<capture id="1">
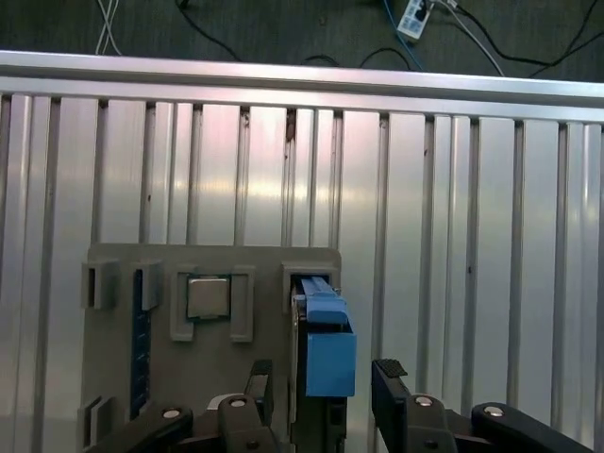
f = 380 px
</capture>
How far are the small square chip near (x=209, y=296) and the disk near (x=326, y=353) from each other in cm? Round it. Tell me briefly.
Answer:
Just about 16cm.
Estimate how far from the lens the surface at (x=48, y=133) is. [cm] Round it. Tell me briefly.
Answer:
Roughly 31cm.
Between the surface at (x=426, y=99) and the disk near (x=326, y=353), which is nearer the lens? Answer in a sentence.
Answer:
Pretty sure it's the disk near (x=326, y=353).
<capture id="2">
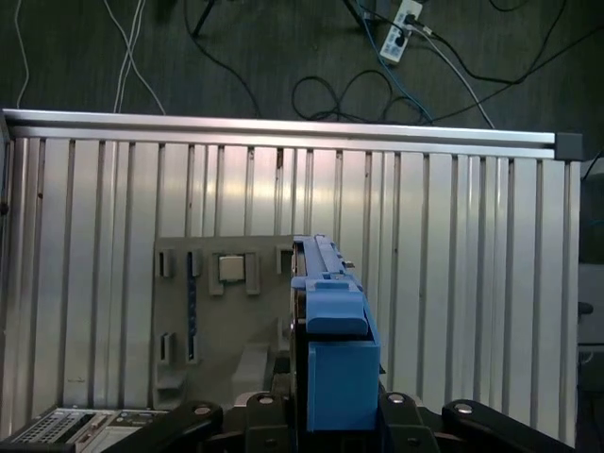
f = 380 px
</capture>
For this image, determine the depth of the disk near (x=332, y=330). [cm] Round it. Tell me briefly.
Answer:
11cm or so.
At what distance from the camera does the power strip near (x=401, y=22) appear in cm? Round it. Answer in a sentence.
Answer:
It's about 135cm away.
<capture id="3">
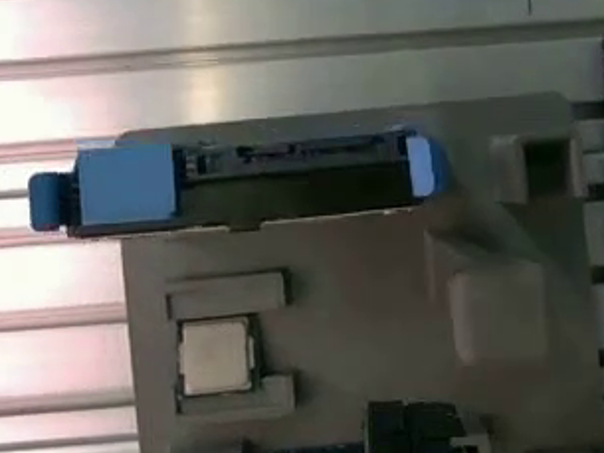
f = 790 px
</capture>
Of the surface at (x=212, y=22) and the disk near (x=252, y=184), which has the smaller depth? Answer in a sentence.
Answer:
It looks like the disk near (x=252, y=184) is nearer.
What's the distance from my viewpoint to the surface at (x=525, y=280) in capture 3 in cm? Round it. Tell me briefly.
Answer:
Close to 23cm.
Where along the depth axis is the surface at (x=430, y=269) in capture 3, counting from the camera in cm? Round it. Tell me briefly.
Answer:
Estimated at 37cm.
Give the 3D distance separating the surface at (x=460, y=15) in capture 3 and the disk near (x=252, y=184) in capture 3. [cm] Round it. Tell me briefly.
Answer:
roughly 19cm
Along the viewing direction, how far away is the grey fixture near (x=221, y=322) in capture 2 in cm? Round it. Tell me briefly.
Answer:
Roughly 49cm.
